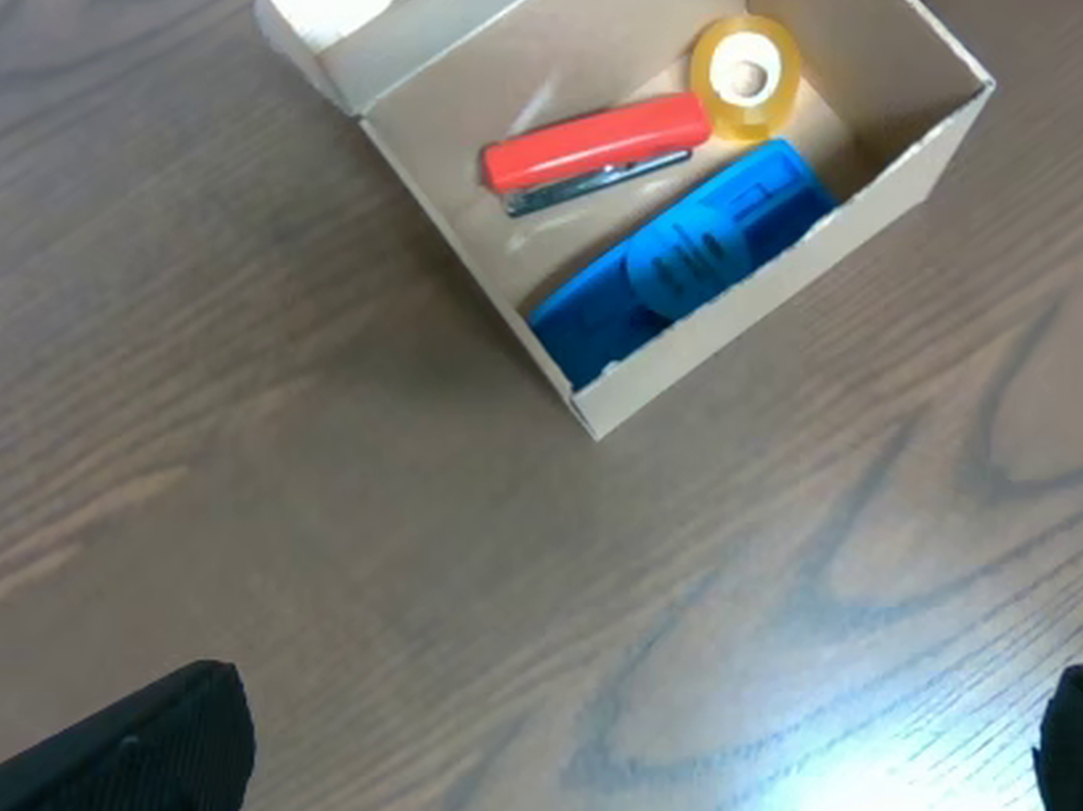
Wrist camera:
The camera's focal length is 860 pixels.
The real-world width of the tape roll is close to 5 centimeters.
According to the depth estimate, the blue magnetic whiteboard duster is 38 centimeters from the camera.
